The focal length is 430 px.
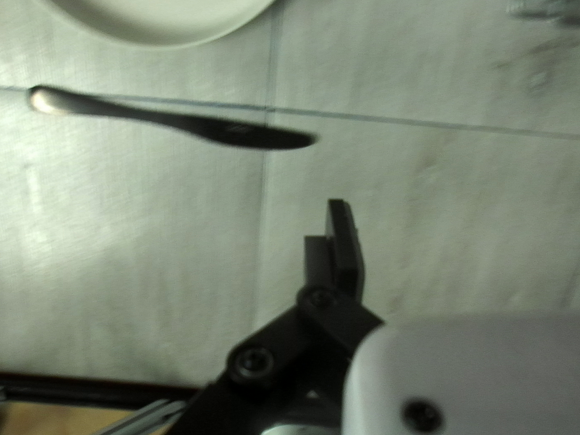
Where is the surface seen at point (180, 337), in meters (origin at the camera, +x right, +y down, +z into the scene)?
(-0.115, 0.126, 0.459)

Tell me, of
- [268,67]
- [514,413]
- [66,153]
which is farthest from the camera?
[66,153]

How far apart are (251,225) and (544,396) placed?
0.347 metres

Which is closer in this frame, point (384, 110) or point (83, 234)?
point (384, 110)

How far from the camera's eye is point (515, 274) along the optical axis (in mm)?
416

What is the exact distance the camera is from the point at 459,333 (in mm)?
79

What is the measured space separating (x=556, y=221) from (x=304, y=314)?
0.375m

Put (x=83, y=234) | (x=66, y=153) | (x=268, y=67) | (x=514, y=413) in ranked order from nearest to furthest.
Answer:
(x=514, y=413)
(x=268, y=67)
(x=66, y=153)
(x=83, y=234)

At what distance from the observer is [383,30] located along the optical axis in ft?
1.101

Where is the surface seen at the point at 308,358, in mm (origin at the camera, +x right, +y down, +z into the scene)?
(4, 33, 102)

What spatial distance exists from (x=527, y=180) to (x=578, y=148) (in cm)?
4.7

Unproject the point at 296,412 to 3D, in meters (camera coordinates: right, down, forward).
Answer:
(0.007, 0.225, 0.502)

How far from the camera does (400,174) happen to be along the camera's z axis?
0.381 meters

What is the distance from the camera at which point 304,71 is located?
13.79 inches

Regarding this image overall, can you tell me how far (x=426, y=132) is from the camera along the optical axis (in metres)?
0.366

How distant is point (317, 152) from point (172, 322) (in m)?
0.233

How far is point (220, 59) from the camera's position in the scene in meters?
0.349

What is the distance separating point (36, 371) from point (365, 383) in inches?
20.64

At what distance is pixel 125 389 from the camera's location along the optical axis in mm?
483

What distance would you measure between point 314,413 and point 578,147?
37.4 centimetres

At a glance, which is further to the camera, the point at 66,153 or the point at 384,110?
the point at 66,153

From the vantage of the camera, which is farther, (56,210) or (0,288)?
(0,288)

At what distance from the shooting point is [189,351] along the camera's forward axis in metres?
0.466
